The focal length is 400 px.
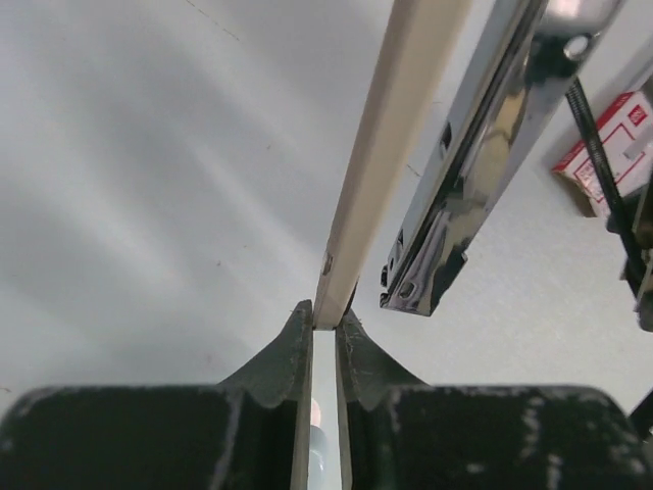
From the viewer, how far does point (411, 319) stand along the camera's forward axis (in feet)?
0.766

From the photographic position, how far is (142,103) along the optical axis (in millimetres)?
188

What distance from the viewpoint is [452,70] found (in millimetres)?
217

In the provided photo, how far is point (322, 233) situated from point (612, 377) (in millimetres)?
230

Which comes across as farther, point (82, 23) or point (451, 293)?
point (451, 293)

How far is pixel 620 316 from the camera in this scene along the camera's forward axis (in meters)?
0.269

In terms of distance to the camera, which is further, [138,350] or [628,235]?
[138,350]

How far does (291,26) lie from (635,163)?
0.704 feet

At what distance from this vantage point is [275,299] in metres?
0.214

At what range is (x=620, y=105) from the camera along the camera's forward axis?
0.233 m

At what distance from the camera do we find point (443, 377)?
243 mm

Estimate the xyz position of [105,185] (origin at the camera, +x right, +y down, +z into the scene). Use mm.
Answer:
(-106, -30, 189)

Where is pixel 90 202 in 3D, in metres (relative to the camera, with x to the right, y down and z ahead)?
(-0.113, -0.021, 0.188)

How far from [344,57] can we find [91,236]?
0.500 ft

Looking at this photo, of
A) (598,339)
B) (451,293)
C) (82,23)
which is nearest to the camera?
(82,23)

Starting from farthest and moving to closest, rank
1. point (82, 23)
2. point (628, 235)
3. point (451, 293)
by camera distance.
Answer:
point (451, 293)
point (82, 23)
point (628, 235)

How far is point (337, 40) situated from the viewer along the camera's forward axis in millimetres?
202

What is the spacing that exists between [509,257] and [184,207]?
0.615ft

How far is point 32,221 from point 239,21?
13.5cm

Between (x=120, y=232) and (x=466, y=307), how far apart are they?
0.194 m

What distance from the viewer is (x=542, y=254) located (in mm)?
247

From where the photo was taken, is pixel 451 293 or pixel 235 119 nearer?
pixel 235 119

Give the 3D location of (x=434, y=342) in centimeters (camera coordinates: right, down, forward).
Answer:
(6.2, 5.6, 23.9)
